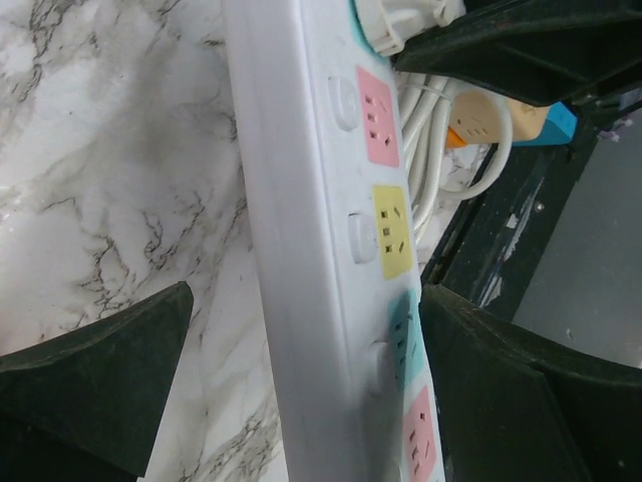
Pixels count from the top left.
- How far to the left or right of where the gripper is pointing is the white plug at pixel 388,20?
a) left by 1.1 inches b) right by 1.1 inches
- b
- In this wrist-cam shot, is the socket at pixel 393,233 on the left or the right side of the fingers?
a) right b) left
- a
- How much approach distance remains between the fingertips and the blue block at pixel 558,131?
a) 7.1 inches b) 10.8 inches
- a
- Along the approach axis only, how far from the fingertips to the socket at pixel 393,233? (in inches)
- 0.5 inches
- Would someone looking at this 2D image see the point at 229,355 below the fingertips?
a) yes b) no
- a
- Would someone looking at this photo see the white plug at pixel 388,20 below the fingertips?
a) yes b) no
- b
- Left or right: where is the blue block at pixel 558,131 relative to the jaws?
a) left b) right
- b
